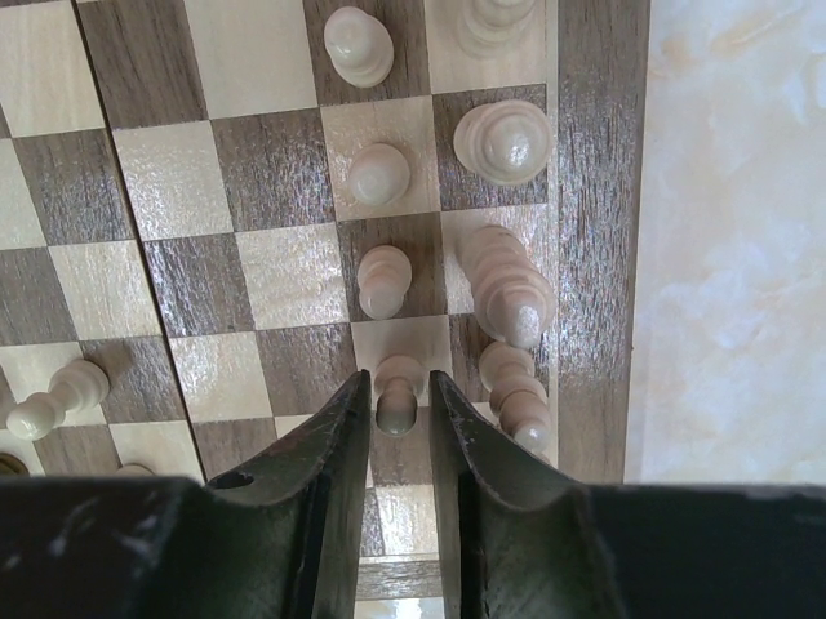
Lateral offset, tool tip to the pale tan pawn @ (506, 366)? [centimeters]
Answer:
Maybe 3.0 cm to the right.
